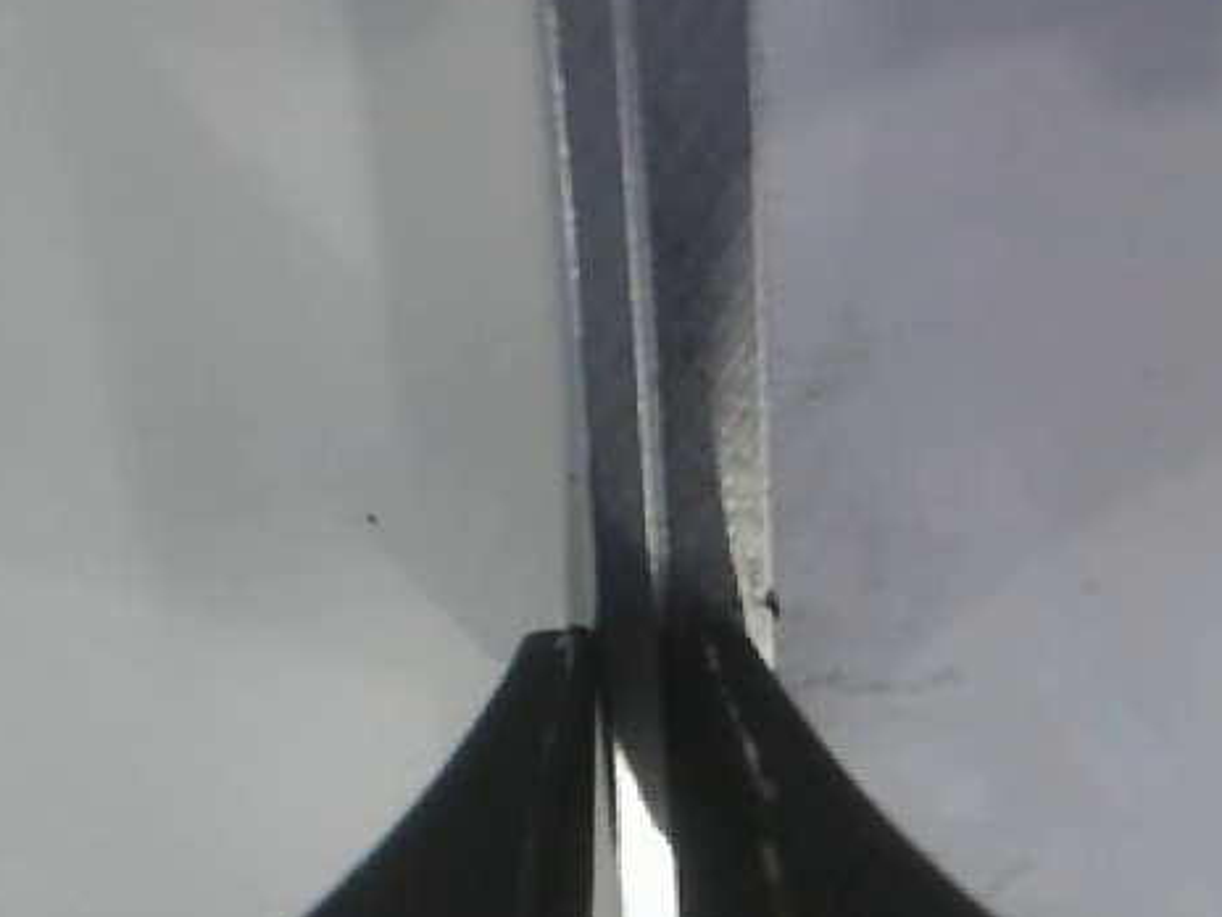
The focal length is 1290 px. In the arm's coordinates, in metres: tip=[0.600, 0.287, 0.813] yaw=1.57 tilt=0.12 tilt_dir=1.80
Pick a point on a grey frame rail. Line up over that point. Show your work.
Grey frame rail: at (683, 270)
Spot straight below the gripper: (639, 736)
Gap right in the image ≈ 0.003 m
Gap up in the image ≈ 0.046 m
Image right, in the arm's axes = (cos(yaw), sin(yaw)) = (cos(1.57), sin(1.57)) = (0.001, 1.000)
Image up, in the arm's axes = (-sin(yaw), cos(yaw)) = (-1.000, 0.001)
Move = gap right · image right + gap up · image up = 0.003 · (0.001, 1.000) + 0.046 · (-1.000, 0.001) = (-0.046, 0.003) m
New position = tip + move = (0.600, 0.287) + (-0.046, 0.003) = (0.554, 0.290) m
Distance to move = √((-0.046)² + 0.003²) = 0.046 m
Already lined up (within 0.02 m)? 0.046 ≥ 0.02, so no
